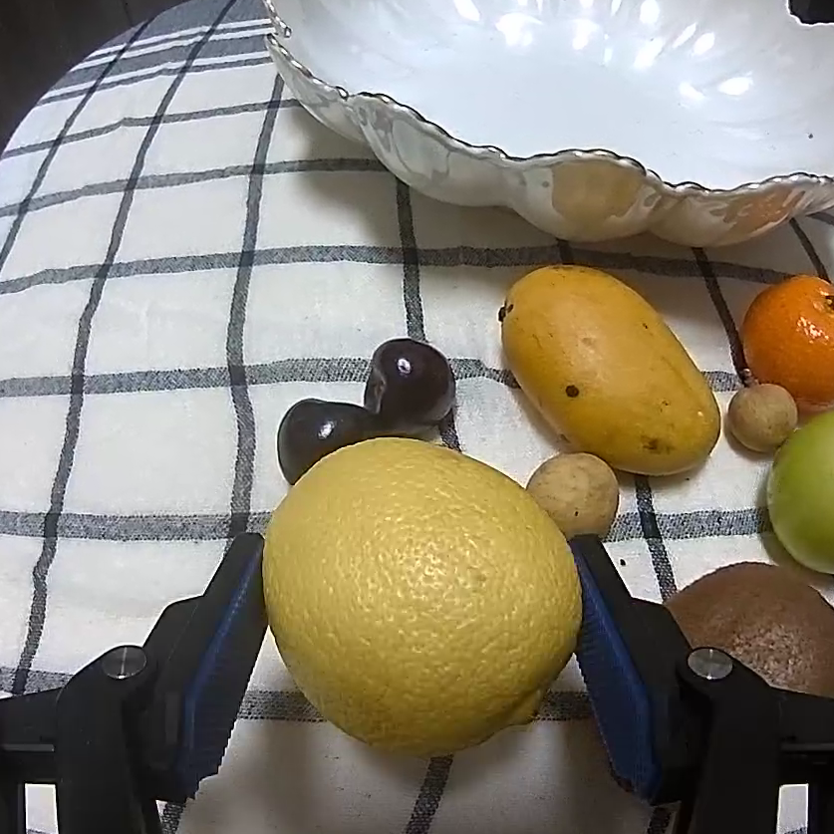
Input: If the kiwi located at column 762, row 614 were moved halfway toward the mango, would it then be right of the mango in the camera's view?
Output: Yes.
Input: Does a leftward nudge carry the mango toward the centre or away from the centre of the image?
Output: Toward the centre.
